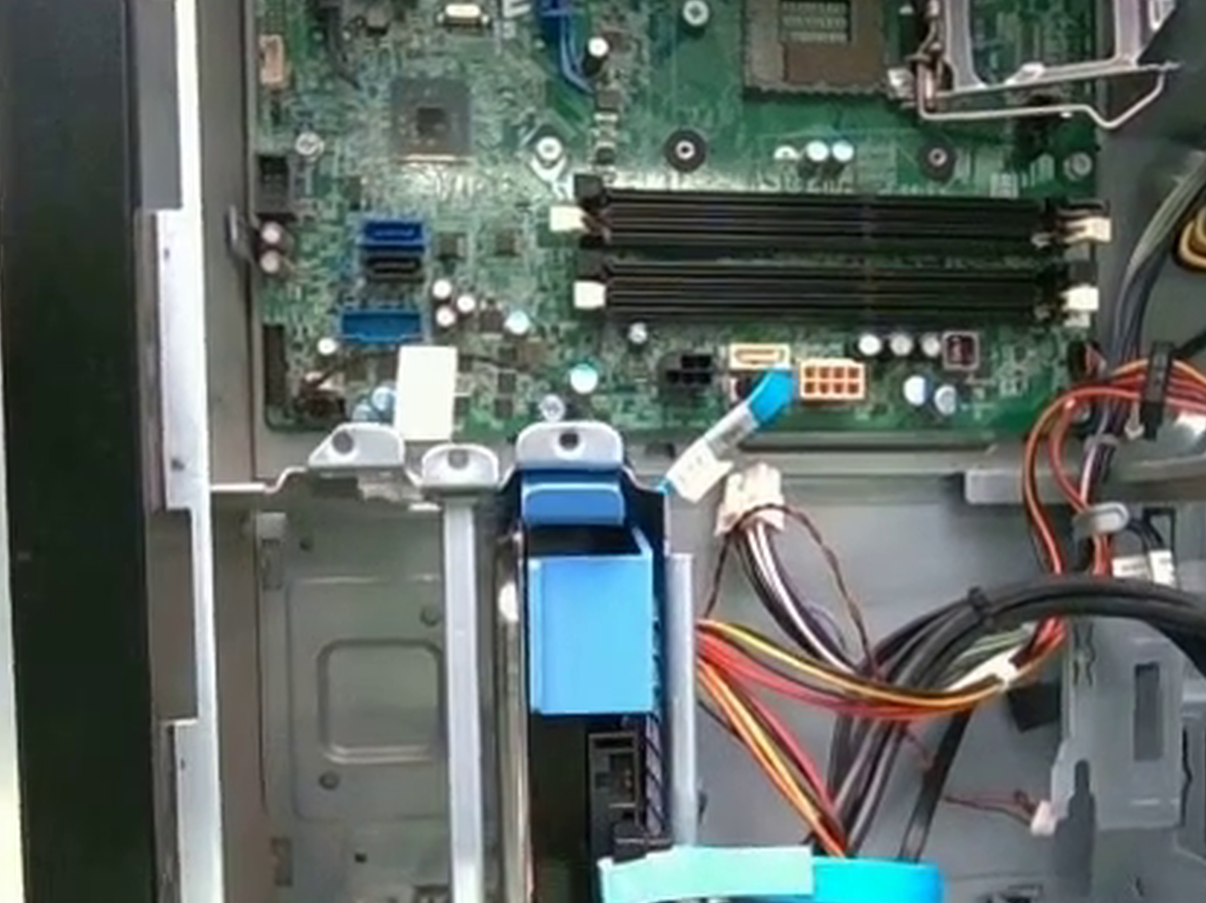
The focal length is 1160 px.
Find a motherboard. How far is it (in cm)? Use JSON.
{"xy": [598, 141], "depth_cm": 33.0}
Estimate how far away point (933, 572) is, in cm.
35.9
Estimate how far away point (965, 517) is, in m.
0.36
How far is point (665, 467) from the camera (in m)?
0.35
